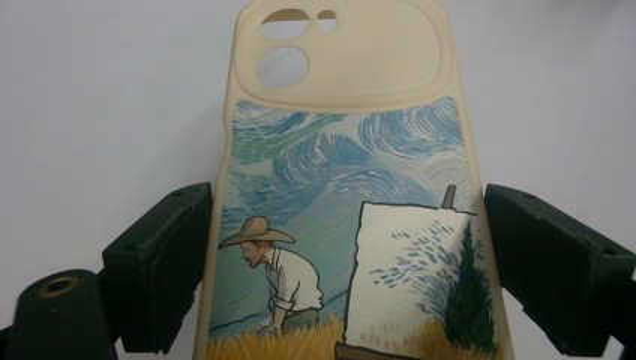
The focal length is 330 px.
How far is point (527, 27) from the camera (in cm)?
24.0
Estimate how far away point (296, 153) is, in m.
0.090
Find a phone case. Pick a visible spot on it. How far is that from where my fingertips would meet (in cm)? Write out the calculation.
Where the fingertips would meet: pixel (346, 201), depth ≈ 11.4 cm
Phone case: pixel (351, 269), depth ≈ 7.9 cm
Ahead = object depth − fingertip depth = 7.9 − 11.4 = -3.5 cm
Right of the fingertips ≈ -0.2 cm
Down from the fingertips ≈ 1.4 cm
Straight-line distance = √(ahead² + right² + down²) = √((-3.5)² + (-0.2)² + 1.4²) = 3.8 cm
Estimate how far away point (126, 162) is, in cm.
18.9
